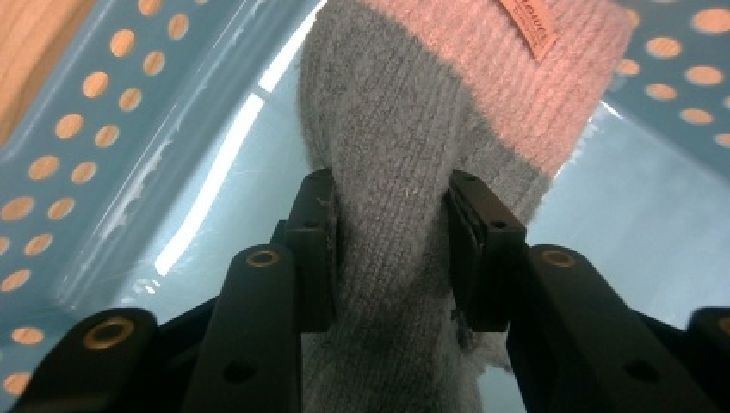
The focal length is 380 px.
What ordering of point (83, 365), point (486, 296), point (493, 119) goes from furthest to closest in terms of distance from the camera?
point (493, 119)
point (486, 296)
point (83, 365)

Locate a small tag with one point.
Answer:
(525, 24)

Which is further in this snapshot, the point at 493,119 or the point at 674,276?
the point at 674,276

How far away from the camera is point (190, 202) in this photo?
153 mm

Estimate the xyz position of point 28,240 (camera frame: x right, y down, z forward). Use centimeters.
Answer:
(-11.3, 1.1, 12.5)

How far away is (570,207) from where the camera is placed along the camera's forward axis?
0.503ft

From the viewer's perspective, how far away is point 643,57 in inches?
4.89

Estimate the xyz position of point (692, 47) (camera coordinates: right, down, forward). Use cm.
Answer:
(9.7, -4.7, 11.0)

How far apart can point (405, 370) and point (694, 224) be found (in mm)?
144

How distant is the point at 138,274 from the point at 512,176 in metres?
0.150

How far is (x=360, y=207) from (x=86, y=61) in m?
0.089

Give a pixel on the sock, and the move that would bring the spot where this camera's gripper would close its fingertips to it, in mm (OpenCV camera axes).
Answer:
(405, 172), offset (0, -11, -16)

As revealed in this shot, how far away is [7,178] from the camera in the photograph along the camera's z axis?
0.349 feet

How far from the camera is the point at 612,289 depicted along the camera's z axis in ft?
0.215

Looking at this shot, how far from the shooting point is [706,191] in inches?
6.01

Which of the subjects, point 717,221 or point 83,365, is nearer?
point 83,365

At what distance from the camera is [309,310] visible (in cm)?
8.2

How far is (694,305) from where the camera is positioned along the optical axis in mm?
154

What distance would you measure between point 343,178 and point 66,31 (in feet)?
0.475
